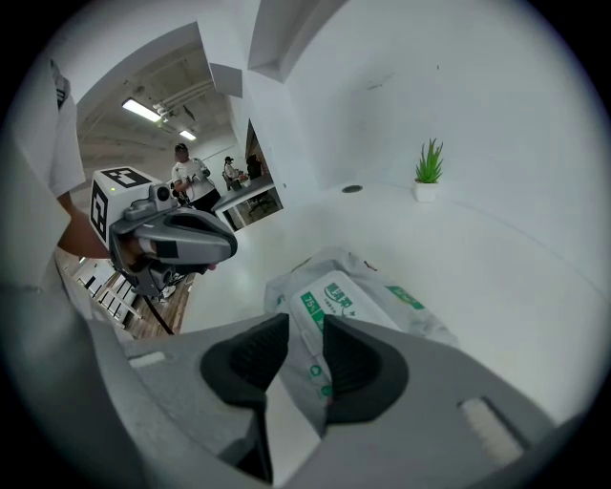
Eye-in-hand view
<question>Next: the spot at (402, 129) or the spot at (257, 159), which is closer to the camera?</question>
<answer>The spot at (402, 129)</answer>
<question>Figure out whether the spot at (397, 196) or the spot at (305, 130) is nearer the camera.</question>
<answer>The spot at (397, 196)</answer>
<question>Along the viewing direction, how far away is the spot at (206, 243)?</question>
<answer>11.8 centimetres</answer>
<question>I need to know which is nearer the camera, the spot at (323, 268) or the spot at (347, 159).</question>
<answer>The spot at (323, 268)</answer>
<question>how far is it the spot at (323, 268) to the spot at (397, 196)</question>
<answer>30.8 centimetres</answer>
